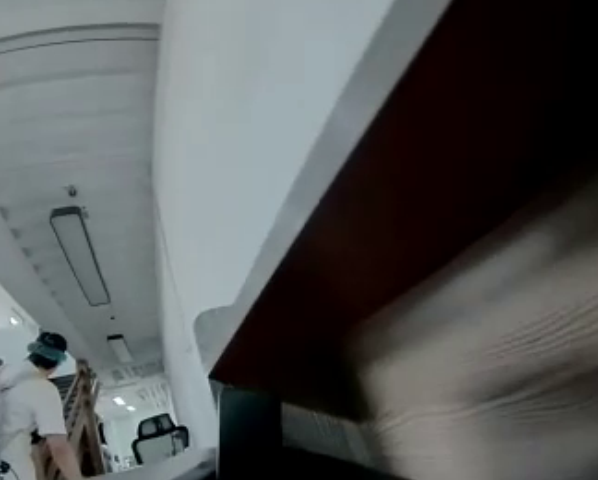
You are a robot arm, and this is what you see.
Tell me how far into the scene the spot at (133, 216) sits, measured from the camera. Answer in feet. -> 6.5 ft
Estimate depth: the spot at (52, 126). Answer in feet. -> 4.0 ft
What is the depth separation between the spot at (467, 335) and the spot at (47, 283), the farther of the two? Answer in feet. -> 6.0 ft
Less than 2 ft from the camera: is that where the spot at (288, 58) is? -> yes
